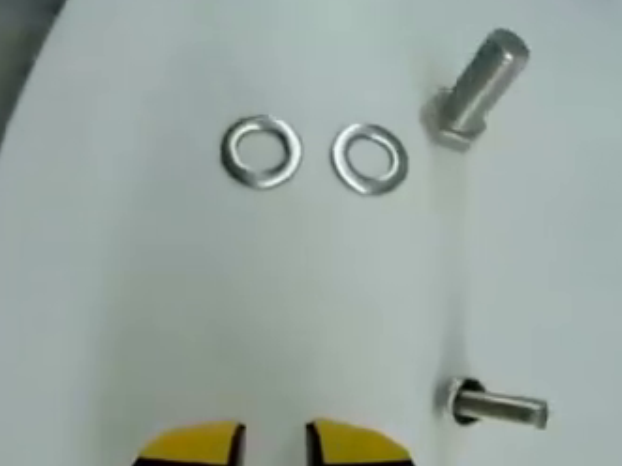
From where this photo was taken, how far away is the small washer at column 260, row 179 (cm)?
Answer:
16.9
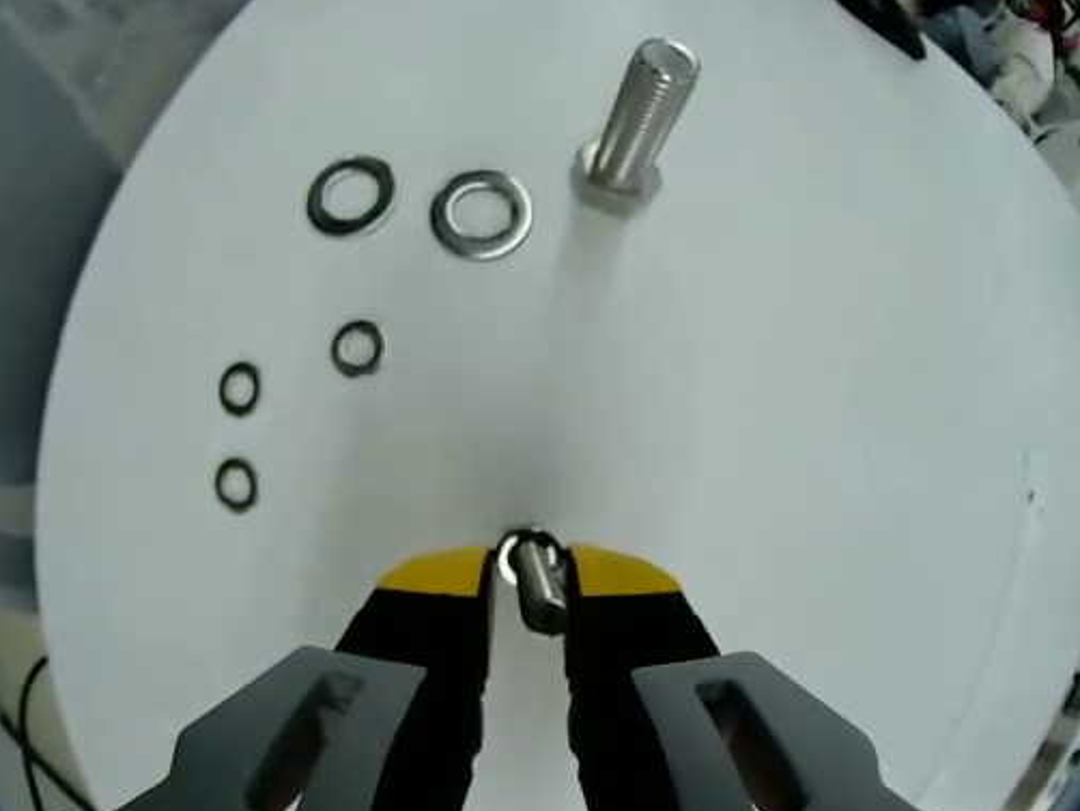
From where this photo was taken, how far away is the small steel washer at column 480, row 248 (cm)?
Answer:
15.2
